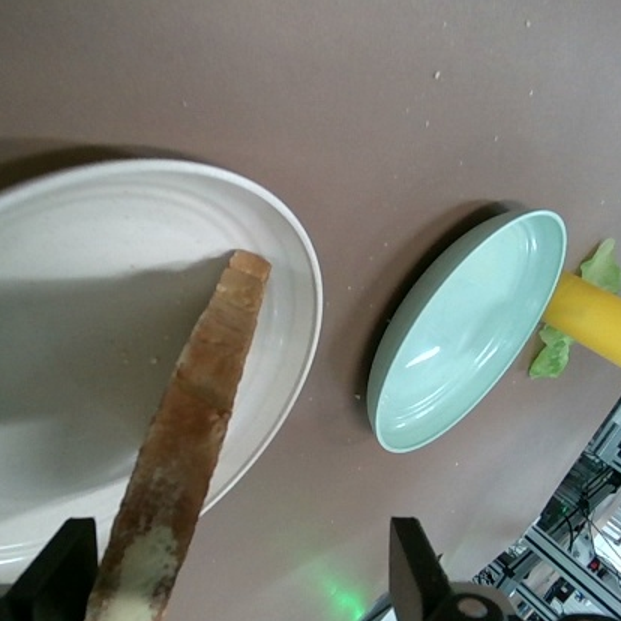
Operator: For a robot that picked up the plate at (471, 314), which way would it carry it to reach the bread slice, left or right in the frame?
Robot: left
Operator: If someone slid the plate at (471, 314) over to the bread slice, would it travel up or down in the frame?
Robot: down
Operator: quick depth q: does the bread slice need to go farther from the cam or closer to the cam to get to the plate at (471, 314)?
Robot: farther
